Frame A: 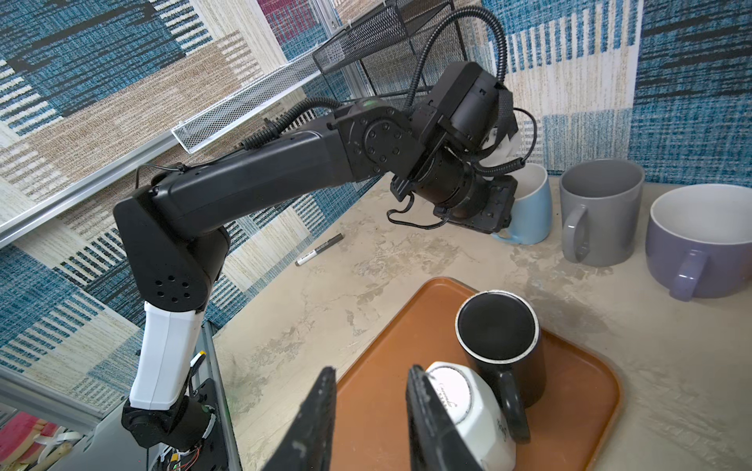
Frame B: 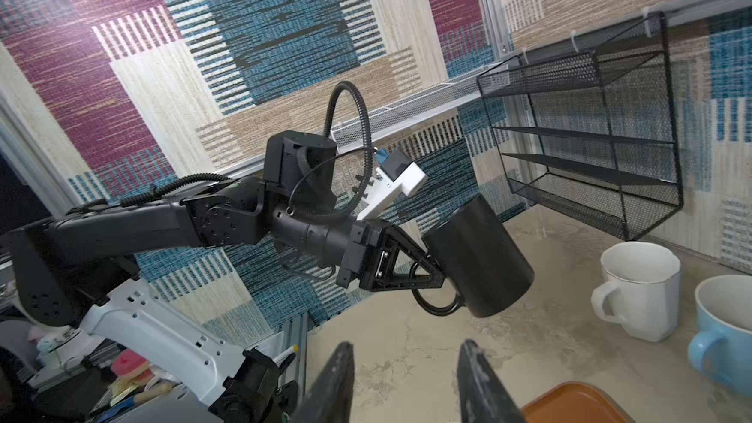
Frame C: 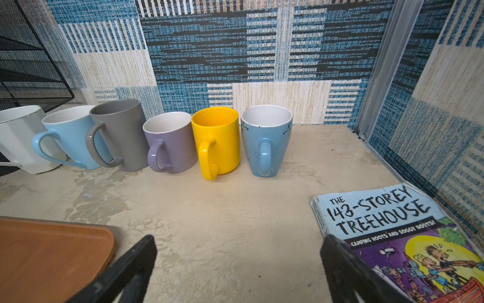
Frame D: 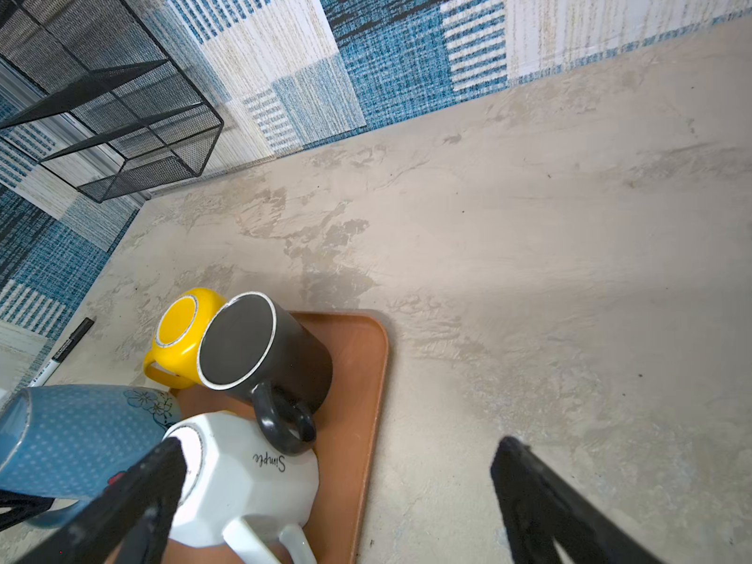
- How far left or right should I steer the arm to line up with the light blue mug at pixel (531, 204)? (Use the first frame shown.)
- right by 23.1 centimeters
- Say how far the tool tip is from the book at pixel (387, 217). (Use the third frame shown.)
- 21.3 centimeters
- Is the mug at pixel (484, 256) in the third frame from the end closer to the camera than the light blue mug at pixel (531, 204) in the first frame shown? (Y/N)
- Y
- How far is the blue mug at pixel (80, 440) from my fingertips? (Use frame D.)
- 24.4 centimeters
